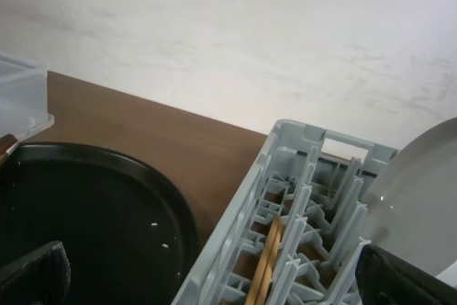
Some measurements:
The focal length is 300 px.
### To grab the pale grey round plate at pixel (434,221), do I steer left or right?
right

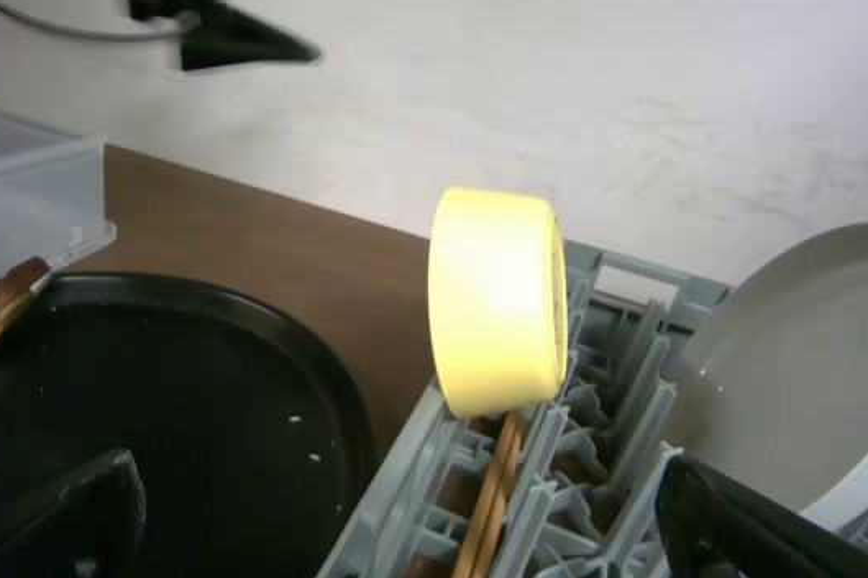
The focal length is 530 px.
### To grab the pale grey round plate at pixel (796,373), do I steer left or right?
right

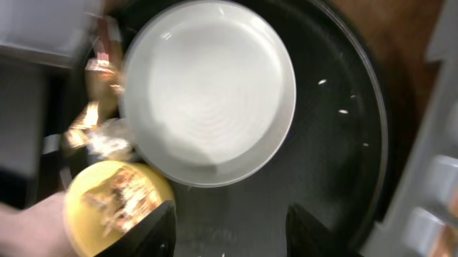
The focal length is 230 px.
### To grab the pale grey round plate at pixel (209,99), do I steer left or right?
left

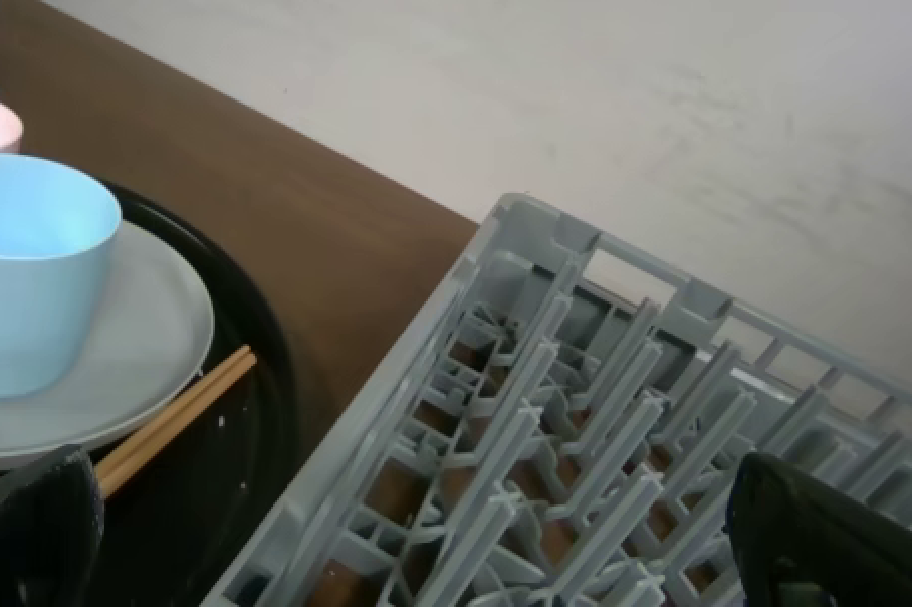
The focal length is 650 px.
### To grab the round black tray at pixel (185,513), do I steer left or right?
left

